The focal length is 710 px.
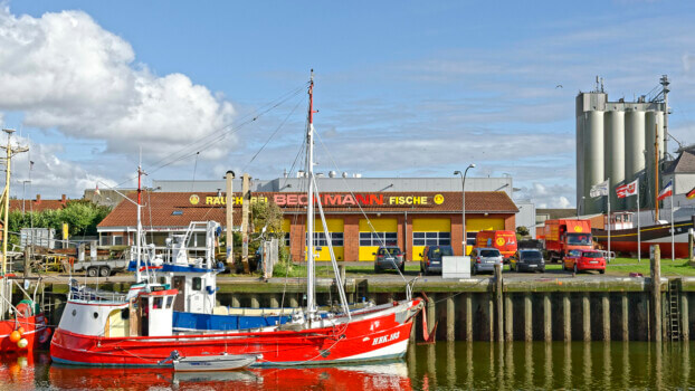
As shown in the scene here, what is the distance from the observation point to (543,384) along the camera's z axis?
87.6 feet

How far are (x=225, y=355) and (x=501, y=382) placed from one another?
10.9 m

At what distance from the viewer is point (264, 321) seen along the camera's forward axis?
100 ft

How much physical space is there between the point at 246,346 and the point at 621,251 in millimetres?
40470

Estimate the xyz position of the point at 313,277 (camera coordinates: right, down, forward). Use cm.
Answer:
(-144, 347, 3014)

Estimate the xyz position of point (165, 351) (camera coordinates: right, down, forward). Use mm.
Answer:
(-7466, 6410, 29359)

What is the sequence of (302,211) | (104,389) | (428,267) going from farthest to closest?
(302,211) → (428,267) → (104,389)

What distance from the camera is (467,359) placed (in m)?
30.5

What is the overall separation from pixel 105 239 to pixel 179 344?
32937 millimetres

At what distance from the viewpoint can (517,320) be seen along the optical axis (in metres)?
33.7

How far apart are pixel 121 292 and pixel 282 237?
51.4 feet

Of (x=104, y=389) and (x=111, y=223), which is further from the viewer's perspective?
(x=111, y=223)

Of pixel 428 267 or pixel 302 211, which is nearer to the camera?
pixel 428 267

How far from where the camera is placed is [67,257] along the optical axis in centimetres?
4412

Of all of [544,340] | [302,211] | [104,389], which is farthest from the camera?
[302,211]

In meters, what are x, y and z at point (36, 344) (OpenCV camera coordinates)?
(-14.55, 6.97, 33.38)

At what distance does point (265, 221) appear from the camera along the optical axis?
5194 centimetres

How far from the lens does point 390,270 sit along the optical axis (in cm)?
4547

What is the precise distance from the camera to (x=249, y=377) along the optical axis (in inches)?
1117

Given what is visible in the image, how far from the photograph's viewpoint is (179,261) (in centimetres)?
3189

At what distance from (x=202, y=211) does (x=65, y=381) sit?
1397 inches

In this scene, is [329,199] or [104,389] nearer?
[104,389]

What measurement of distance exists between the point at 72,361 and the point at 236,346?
713 cm
